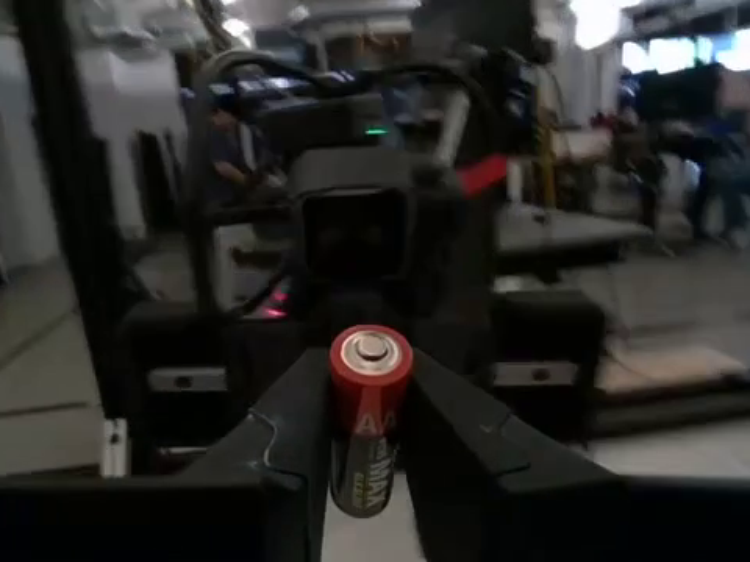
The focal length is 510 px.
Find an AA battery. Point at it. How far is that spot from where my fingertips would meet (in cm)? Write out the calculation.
Where the fingertips would meet: pixel (359, 370), depth ≈ 10.9 cm
AA battery: pixel (364, 417), depth ≈ 8.7 cm
Forward = object depth - fingertip depth = 8.7 - 10.9 = -2.2 cm
Right of the fingertips ≈ -0.1 cm
Down from the fingertips ≈ 0.4 cm
Distance = √(forward² + right² + down²) = √((-2.2)² + (-0.1)² + 0.4²) = 2.2 cm
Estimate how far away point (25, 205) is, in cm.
560.4
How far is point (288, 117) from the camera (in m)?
0.25
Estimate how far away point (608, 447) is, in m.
0.53
